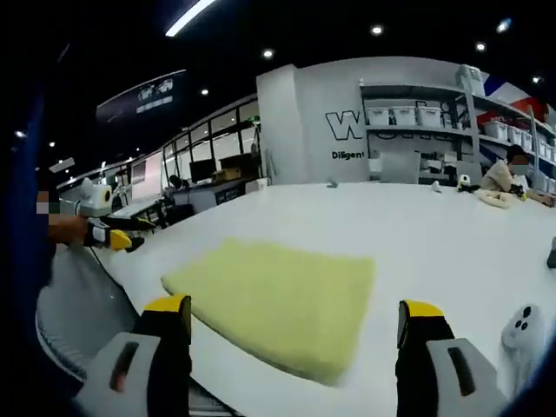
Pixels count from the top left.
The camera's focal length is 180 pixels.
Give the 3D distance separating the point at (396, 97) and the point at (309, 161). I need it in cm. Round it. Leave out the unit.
176
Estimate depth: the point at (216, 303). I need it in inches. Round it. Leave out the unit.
10
